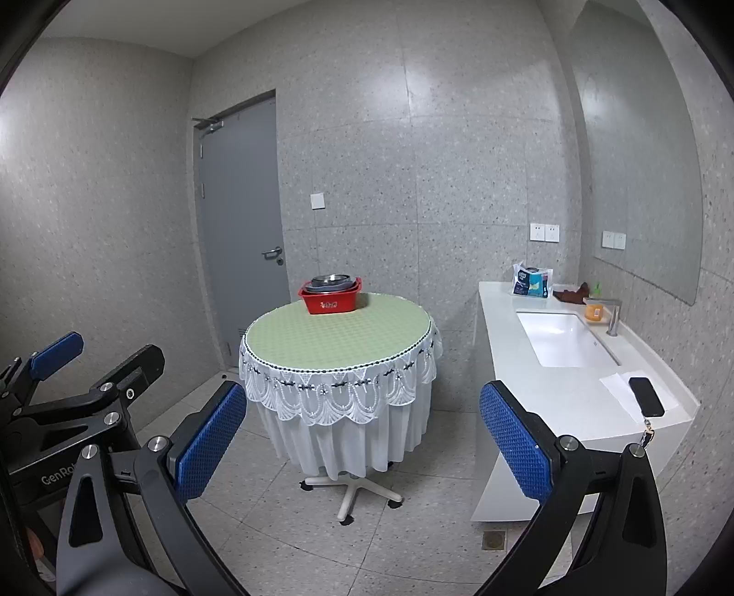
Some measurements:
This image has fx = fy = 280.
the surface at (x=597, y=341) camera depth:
0.79 m
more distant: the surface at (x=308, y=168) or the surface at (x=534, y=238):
the surface at (x=308, y=168)
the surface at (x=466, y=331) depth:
1.48 m
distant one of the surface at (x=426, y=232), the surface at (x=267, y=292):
the surface at (x=267, y=292)
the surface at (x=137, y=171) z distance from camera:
1.42 m
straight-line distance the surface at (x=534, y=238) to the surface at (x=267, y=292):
1.73 m
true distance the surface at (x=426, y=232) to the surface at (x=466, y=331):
0.58 m
